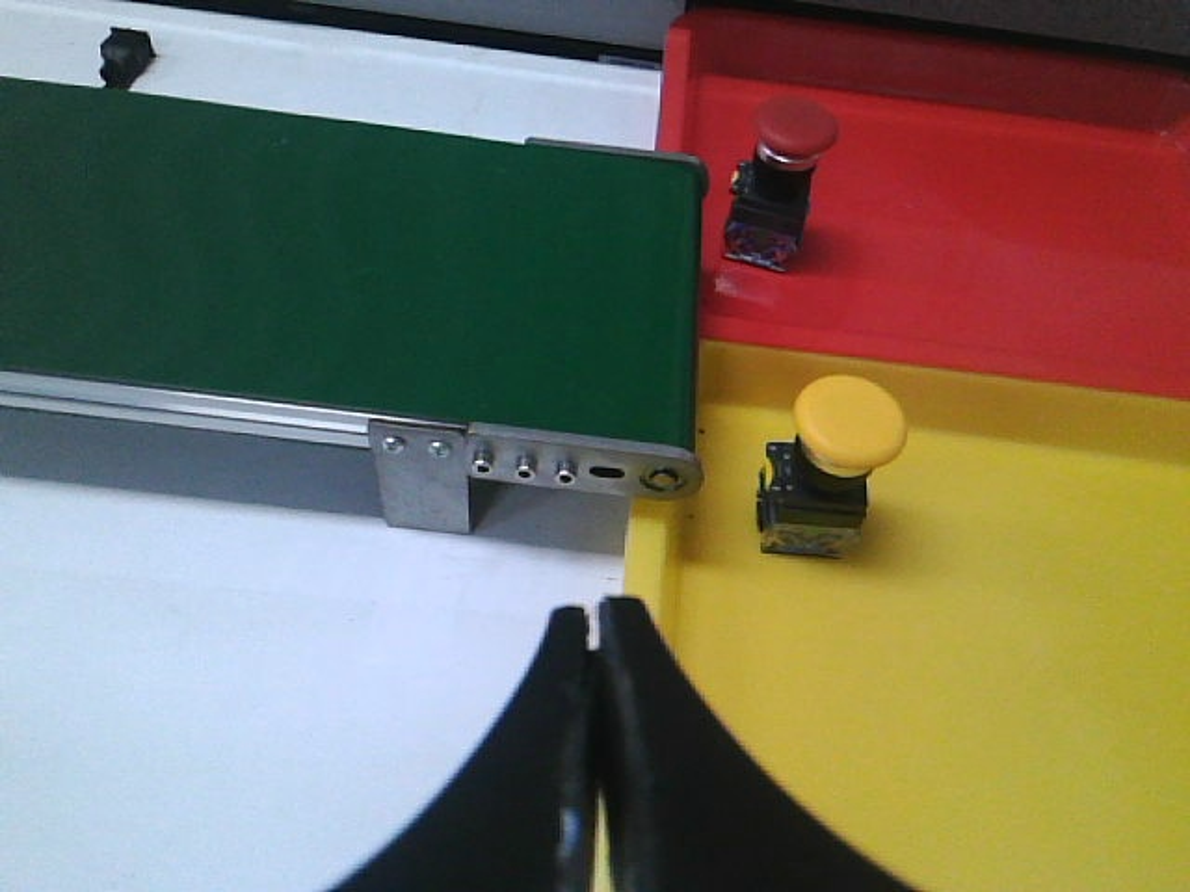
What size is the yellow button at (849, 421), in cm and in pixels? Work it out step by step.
True size ~ 3.6 cm
Edge pixels: (801, 441), (896, 403)
Apparent size = sqrt((896 - 801)**2 + (441 - 403)**2) = 102 px
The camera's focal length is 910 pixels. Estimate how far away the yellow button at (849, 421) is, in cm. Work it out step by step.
Depth = focal length * true size / apparent size = 910 * 3.6 / 102 = 32.1 cm
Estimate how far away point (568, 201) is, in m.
0.37
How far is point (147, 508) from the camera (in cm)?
35.7
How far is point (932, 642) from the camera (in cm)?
34.5
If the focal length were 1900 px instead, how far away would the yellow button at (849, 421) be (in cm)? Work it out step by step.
Depth = focal length * true size / apparent size = 1900 * 3.6 / 102 = 67.1 cm
